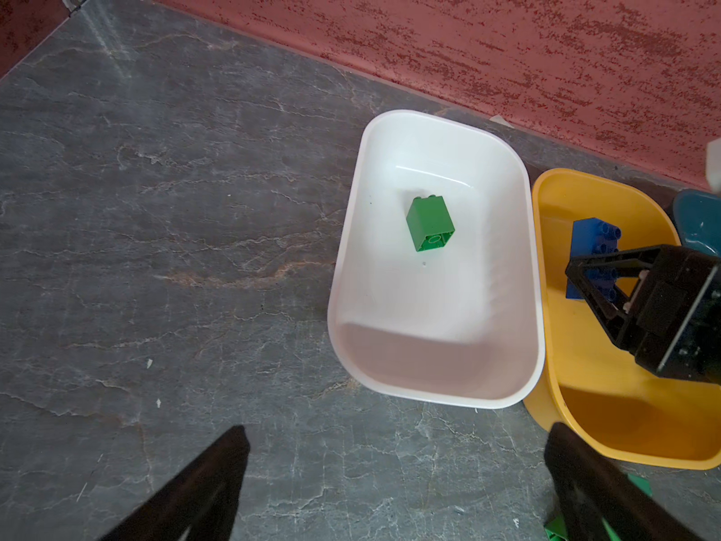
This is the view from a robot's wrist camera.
(1) Is the yellow container at (648, 419) located at a straight-line distance greater than 0.2 metres from the gripper's fingertips?
a) Yes b) No
Solution: a
(2) Moving the yellow container at (648, 419) toward the white container at (437, 329): is that a move to the left or to the right in this view?
a) left b) right
Solution: a
(3) Taking the green brick at (428, 220) as the fixed target, in which direction, right or left, must the yellow container at (648, 419) travel within the frame?
a) right b) left
Solution: b
